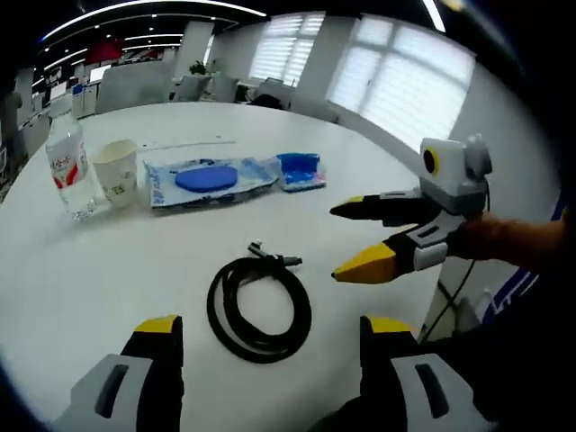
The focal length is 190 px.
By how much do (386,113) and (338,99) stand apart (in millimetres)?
679

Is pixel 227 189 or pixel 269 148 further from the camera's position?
pixel 269 148

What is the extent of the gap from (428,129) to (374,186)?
1.663 metres

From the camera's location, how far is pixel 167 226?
26.2cm

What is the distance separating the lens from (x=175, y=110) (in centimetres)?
73.4

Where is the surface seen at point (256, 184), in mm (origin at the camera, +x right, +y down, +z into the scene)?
(-49, -81, 360)

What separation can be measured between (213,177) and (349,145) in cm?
73.9

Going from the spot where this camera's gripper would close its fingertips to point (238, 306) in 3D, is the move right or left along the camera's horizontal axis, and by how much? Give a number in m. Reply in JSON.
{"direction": "left", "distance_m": 0.048}

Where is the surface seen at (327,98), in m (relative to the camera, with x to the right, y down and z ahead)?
(0.612, -1.718, 2.079)

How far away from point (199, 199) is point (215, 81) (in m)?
1.785

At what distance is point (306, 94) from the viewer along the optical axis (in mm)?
2256

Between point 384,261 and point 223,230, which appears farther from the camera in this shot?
point 223,230

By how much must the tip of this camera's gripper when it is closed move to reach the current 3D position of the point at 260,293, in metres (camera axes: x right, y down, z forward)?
(-0.024, 0.033, 0.105)

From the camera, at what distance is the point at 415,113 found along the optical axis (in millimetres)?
1352

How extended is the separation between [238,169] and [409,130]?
2021 mm

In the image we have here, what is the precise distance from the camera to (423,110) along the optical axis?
1265mm

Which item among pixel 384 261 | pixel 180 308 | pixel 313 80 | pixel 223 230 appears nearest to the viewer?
pixel 384 261

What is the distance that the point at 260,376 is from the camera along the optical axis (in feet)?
0.515

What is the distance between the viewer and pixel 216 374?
5.78 inches

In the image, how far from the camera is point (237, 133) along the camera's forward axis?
0.585 metres

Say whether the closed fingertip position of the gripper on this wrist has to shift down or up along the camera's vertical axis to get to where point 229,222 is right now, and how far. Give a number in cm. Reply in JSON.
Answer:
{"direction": "up", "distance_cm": 5.8}

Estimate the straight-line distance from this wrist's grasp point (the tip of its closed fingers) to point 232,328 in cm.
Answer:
9.9

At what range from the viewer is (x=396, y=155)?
5.535 feet

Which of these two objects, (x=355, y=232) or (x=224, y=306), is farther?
(x=355, y=232)

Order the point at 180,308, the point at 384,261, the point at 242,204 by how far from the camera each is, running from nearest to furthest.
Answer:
the point at 384,261 < the point at 180,308 < the point at 242,204

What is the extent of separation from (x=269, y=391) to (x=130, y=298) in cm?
19.7

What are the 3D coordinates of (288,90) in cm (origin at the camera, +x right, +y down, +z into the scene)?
(10.7, -204.6, 232.7)
